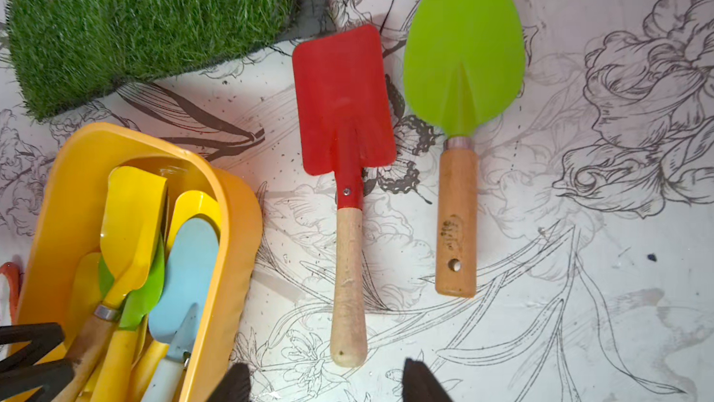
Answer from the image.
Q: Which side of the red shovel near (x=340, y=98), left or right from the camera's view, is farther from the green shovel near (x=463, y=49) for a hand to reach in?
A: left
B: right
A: A
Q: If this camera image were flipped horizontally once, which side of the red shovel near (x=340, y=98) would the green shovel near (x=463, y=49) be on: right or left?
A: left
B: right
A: A
